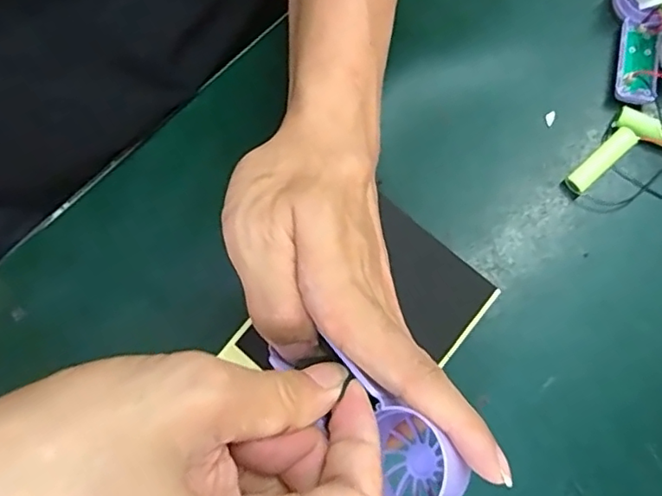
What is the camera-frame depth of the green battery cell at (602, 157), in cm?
36.0
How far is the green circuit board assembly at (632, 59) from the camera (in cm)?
36.8
